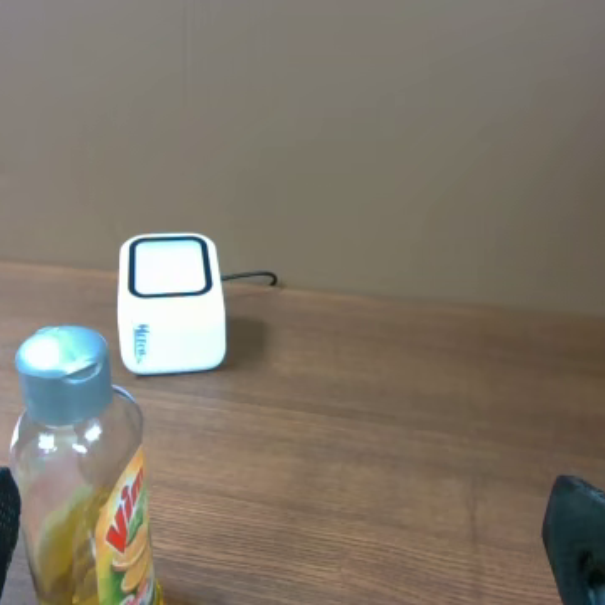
### I need to center on the white scanner. Shift left or right?
Measured against the claw, the white scanner lies left.

### How far does the hand have to reach forward to get level with the white scanner?
The white scanner lies ahead of the gripper tips, along the gripper axis, by 332 millimeters.

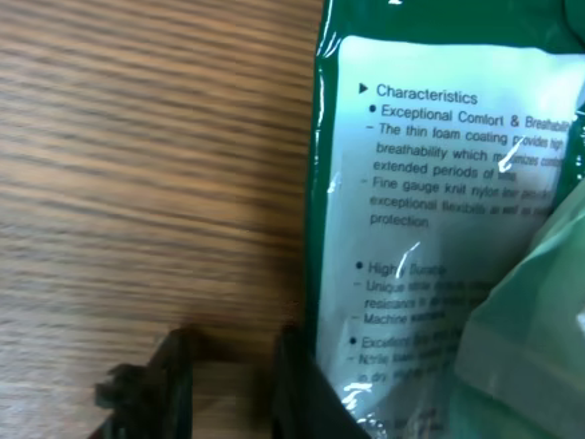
### I need to center on the green package near x=459, y=75. Shift left or right?
Measured against the claw, the green package near x=459, y=75 lies right.

### How far does the hand have to reach forward to get level with the green package near x=459, y=75?
The green package near x=459, y=75 lies ahead of the gripper tips, along the gripper axis, by 35 millimeters.

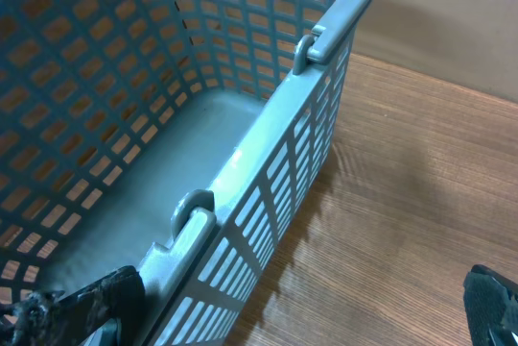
### I need to center on the basket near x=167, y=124. Shift left or right?
Measured against the claw, the basket lies left.

### How far does the hand have to reach forward to get level with the basket?
The basket lies ahead of the gripper tips, along the gripper axis, by 367 millimeters.

